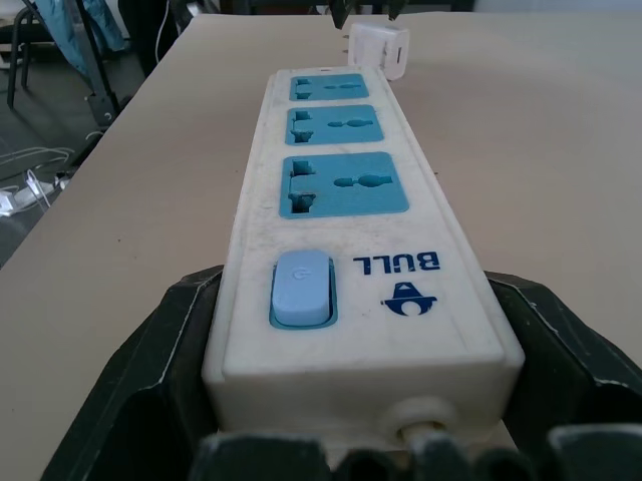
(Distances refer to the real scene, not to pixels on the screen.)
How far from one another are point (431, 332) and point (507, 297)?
1.8 cm

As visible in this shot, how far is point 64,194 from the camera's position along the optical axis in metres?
0.181

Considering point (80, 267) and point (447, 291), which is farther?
point (80, 267)

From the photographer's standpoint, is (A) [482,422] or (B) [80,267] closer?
(A) [482,422]

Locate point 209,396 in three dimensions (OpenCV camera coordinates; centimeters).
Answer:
(-1.8, 2.6, 6.6)

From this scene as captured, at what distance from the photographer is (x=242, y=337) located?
6.7 cm

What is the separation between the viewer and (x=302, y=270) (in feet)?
0.245

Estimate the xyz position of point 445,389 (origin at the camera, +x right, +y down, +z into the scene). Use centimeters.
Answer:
(2.2, 2.5, 6.6)

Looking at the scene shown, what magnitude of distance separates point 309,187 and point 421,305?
0.047 meters

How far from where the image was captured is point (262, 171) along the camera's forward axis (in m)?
0.113

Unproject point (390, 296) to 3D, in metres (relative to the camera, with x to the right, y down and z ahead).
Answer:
(0.014, 0.010, 0.073)

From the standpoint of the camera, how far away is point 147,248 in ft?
0.499

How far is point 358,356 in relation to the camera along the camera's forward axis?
0.064 meters

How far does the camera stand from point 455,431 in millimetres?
73

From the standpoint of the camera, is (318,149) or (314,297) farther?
(318,149)

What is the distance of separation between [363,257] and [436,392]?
2.9 centimetres

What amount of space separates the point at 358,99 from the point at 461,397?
0.117 m

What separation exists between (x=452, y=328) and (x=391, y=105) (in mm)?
103

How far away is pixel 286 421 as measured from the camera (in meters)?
0.070

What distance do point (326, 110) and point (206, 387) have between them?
0.359 feet

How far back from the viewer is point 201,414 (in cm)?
6.4
